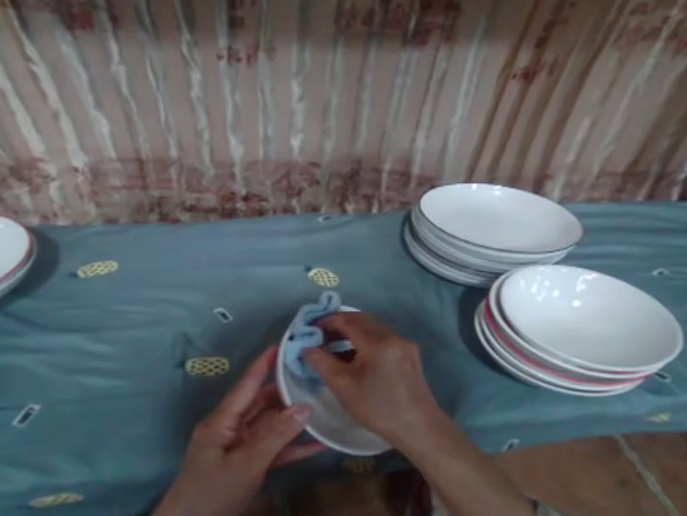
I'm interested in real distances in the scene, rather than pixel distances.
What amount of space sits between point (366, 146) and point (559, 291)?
2.367 feet

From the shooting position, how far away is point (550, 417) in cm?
45.1

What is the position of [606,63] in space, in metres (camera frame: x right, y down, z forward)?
(0.539, -0.529, 0.989)

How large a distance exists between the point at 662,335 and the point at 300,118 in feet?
2.847

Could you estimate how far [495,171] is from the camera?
1.113 metres

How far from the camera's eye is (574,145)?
113.3 cm

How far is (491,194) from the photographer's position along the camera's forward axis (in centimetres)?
55.6

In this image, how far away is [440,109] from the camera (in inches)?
38.77

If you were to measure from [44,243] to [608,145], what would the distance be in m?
1.172

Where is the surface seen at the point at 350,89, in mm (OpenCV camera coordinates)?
(14, -449, 958)

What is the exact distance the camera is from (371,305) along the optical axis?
1.703 ft

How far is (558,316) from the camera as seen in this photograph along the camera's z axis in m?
0.441

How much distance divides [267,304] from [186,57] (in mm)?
684

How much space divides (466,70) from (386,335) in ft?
2.738

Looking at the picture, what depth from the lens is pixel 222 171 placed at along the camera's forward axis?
109.9 cm

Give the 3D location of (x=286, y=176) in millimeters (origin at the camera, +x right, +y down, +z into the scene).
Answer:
(-137, -257, 1134)

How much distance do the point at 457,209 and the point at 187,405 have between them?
375mm

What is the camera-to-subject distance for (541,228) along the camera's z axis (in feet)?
1.722
